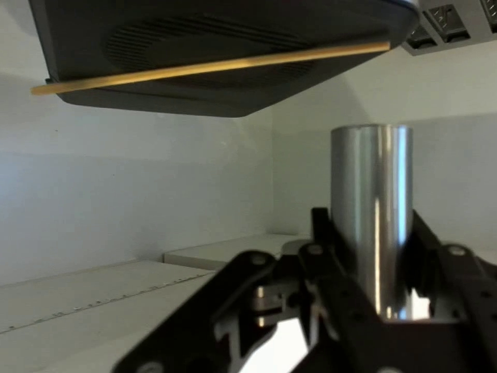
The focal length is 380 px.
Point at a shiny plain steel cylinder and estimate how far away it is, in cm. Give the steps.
Pixel: (371, 171)
Edge pixels: (333, 223), (412, 221)
Span in the image = √((412 - 333)² + (223 - 221)²) = 79 px
Real span ≈ 2.8 cm
Depth = focal length × real span / span in the image = 380 × 2.8 / 79 = 13.5 cm
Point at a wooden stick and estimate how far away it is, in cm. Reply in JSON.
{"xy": [207, 68], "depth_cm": 21.4}
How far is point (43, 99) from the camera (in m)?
0.472
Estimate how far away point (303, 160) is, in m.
0.822
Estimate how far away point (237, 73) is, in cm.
23.4
